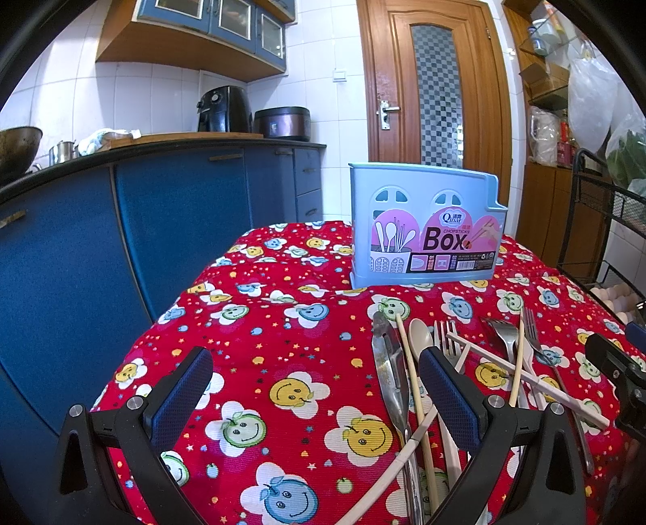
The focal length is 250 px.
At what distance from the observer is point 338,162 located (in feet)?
4.543

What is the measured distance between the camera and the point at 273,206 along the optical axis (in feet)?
3.177

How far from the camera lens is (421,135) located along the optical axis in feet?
3.749

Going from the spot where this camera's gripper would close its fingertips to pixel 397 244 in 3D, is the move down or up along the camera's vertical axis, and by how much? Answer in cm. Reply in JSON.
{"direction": "up", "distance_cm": 6.8}

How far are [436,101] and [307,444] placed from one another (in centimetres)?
154.5

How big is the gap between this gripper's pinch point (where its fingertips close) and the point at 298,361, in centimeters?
5.8

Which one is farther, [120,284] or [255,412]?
[120,284]

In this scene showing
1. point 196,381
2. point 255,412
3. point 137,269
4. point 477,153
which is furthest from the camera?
point 477,153

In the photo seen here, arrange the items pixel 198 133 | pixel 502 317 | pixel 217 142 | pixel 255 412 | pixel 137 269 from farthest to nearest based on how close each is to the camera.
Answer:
pixel 217 142 → pixel 198 133 → pixel 137 269 → pixel 502 317 → pixel 255 412

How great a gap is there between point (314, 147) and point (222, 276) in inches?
46.60

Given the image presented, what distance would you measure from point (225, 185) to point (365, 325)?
64.8 cm

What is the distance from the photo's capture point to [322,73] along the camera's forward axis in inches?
44.81

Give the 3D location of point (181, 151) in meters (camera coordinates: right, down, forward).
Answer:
(-0.332, -0.305, 0.486)

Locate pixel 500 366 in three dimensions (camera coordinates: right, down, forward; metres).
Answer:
(0.138, 0.068, 0.143)

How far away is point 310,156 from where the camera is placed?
4.079 feet

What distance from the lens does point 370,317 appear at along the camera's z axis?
0.216 meters

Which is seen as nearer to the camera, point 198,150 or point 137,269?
point 137,269

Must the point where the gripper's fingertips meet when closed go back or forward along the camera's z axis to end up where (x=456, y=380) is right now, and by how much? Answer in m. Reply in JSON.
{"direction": "back", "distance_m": 0.055}

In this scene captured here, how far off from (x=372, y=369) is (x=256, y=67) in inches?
62.38

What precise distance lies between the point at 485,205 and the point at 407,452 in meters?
0.249

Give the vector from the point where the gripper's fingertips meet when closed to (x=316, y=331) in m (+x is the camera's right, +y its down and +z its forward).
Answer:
(-0.001, 0.011, 0.076)

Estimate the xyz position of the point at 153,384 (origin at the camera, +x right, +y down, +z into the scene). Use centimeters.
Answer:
(-12.7, 8.3, 14.9)

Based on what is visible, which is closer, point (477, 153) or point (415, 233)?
point (415, 233)

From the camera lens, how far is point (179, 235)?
545 mm

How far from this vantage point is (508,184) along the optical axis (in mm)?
1064

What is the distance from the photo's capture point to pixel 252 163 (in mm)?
779

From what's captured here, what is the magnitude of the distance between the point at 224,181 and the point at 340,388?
691mm
